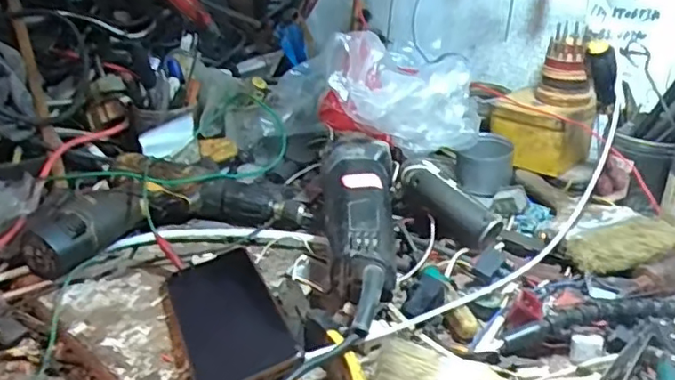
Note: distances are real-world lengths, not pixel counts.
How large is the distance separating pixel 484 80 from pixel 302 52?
0.246 meters

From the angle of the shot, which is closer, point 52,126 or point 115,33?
point 52,126

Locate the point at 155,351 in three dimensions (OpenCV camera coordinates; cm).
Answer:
(-13.9, 12.3, 47.1)

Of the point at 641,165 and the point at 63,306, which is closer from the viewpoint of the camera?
the point at 63,306

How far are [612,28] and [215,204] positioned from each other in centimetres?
47.4

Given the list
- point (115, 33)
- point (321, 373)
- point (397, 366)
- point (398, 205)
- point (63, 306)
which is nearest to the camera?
point (397, 366)

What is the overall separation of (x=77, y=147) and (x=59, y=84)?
0.127m

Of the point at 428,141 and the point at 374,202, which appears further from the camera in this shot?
the point at 428,141

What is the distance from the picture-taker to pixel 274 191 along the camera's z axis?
699 mm

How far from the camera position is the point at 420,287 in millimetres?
509

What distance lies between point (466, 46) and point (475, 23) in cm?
3.2

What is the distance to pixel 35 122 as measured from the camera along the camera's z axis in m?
0.739

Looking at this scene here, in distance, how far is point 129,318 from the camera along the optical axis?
1.657 feet

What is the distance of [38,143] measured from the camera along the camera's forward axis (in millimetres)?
737

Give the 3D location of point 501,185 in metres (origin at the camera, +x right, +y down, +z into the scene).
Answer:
(0.184, -0.005, 0.689)

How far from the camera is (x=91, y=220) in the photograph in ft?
1.828

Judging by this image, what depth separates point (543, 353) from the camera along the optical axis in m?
0.469

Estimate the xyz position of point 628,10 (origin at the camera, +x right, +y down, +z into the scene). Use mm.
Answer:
(315, -194, 661)

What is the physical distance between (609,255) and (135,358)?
39.9cm

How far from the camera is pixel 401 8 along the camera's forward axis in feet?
2.630

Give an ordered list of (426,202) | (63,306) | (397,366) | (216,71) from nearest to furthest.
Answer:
(397,366) → (63,306) → (426,202) → (216,71)

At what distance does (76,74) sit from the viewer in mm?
827

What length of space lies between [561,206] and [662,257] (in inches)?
4.37
